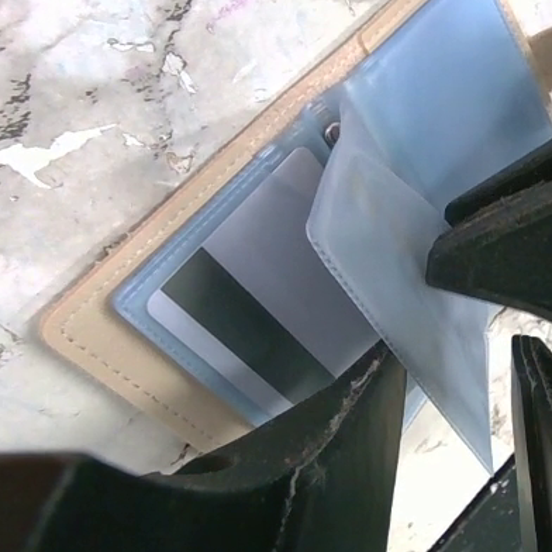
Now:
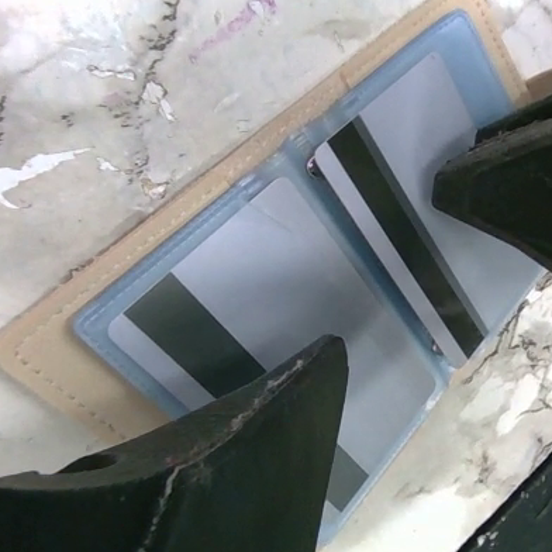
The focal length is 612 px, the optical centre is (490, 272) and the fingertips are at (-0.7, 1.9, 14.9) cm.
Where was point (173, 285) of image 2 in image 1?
[207, 261]
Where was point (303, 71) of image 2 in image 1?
[317, 37]
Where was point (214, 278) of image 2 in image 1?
[244, 251]
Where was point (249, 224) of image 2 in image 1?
[273, 196]
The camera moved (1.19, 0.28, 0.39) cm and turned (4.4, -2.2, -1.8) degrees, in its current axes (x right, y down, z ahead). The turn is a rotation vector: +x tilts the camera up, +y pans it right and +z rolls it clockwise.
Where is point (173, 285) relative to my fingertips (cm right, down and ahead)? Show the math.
In image 1: (207, 261)
Lens distortion: small
Without the rotation = (207, 261) rotated by (-4.4, 2.2, 1.8) degrees = (235, 299)
Shift in x = 235 - 173 = 62 px
Pixels from centre = 235 - 490 = -255 px
Depth = (focal length * move right - pixels from centre * move ahead) / shift = (612 * 1.19 - (-255) * 0.39) / 62 = (728.28 - (-99.45)) / 62 = 827.73 / 62 = 13.4 cm
Right of the camera = (x - centre x) * depth / focal length = (173 - 490) * 13.4 / 612 = -6.9 cm
Down from the camera = (y - centre y) * depth / focal length = (285 - 272) * 13.4 / 612 = 0.3 cm
Offset = (right, down, depth) - fingertips = (-6.9, 0.3, 13.4) - (-0.7, 1.9, 14.9) = (-6.2, -1.6, -1.5) cm
Between the fingers? no
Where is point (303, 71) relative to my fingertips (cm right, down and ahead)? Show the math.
In image 1: (317, 37)
Lens distortion: small
Without the rotation = (317, 37) rotated by (-4.4, 2.2, 1.8) degrees = (353, 87)
Shift in x = 353 - 303 = 50 px
Pixels from centre = 353 - 490 = -137 px
Depth = (focal length * move right - pixels from centre * move ahead) / shift = (612 * 1.19 - (-137) * 0.39) / 50 = (728.28 - (-53.43)) / 50 = 781.71 / 50 = 15.6 cm
Right of the camera = (x - centre x) * depth / focal length = (303 - 490) * 15.6 / 612 = -4.8 cm
Down from the camera = (y - centre y) * depth / focal length = (71 - 272) * 15.6 / 612 = -5.1 cm
Offset = (right, down, depth) - fingertips = (-4.8, -5.1, 15.6) - (-0.7, 1.9, 14.9) = (-4.1, -7.0, 0.7) cm
Between the fingers? no
